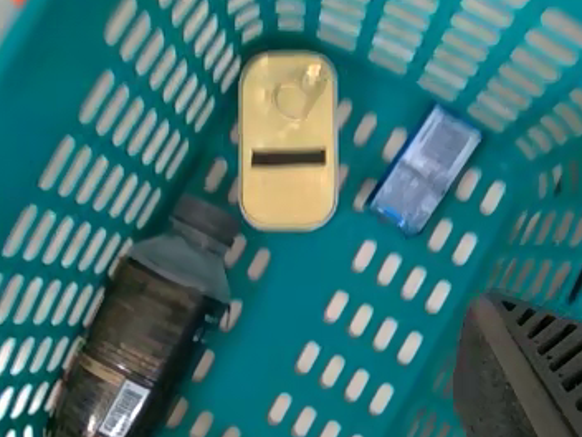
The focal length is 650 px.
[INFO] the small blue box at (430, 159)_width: 0.037 m
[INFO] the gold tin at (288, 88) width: 0.055 m
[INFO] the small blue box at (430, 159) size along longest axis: 0.074 m
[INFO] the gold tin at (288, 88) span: 0.103 m
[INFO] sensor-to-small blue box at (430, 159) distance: 0.392 m
